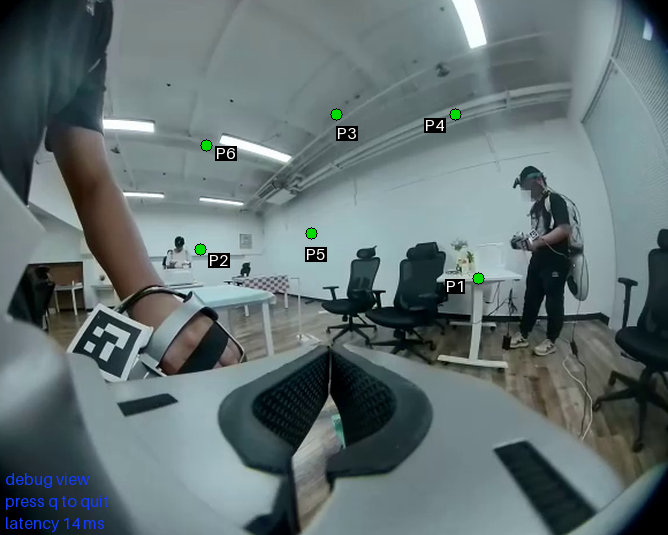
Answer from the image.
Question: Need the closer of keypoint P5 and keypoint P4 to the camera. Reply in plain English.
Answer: Out of keypoint P5 and keypoint P4, closest to the camera is keypoint P4.

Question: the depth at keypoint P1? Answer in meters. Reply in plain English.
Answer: In camera coordinates, keypoint P1 has a depth of 1.00 m.

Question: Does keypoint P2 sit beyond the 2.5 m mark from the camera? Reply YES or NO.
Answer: YES

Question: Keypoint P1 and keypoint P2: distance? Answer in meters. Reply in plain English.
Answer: The estimated distance from keypoint P2 to keypoint P1 is 6.28 m.

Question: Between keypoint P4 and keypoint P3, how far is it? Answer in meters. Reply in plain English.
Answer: The direct distance between keypoint P3 and keypoint P4 works out to 1.99 m.

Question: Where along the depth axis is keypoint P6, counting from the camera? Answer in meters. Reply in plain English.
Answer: The z-distance from the camera to keypoint P6 is 2.52 m.

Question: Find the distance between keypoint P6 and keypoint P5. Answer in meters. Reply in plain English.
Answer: In the real scene, keypoint P6 and keypoint P5 are separated by 3.03 m, point to point.

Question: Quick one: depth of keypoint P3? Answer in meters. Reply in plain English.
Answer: From the lens, keypoint P3 is about 2.51 m away.

